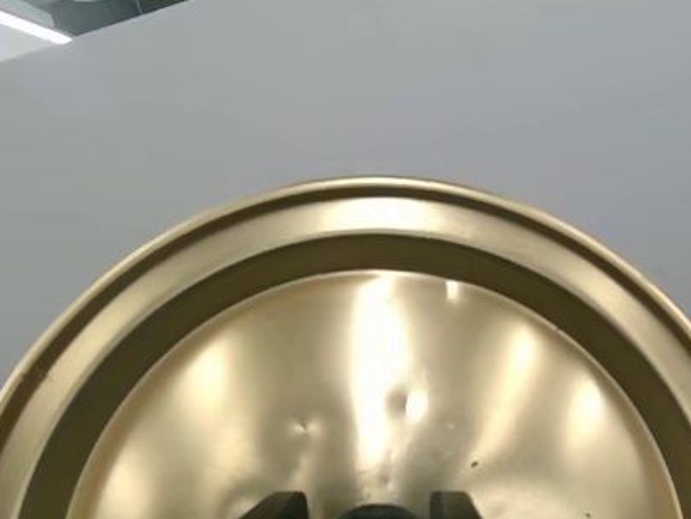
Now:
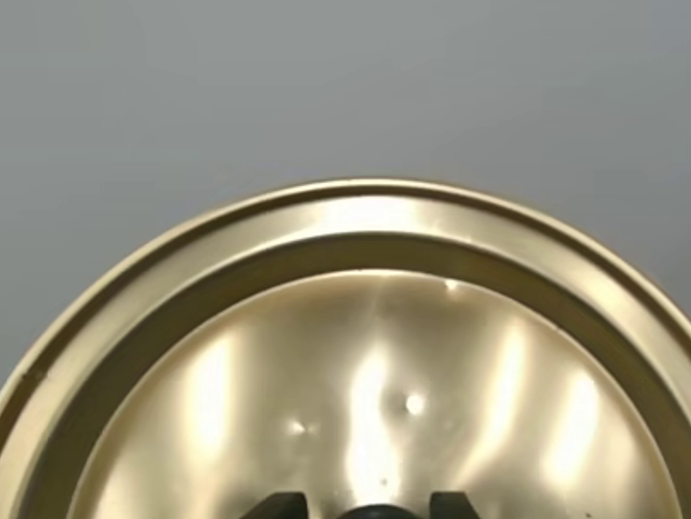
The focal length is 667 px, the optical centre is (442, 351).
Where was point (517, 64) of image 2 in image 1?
hidden
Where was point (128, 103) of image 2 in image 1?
hidden
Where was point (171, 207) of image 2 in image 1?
hidden
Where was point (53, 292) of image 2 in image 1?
out of view
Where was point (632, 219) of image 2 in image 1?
hidden
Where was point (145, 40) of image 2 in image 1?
hidden
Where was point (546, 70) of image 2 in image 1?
hidden
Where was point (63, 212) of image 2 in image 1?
hidden
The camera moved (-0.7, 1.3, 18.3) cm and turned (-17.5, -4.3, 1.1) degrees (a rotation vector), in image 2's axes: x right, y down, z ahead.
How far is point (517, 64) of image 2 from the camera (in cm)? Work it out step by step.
In image 1: hidden, so can't triangulate
Depth by eye ≈ 27.4 cm
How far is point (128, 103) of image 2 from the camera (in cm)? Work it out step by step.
In image 1: hidden, so can't triangulate
Depth by eye ≈ 29.4 cm
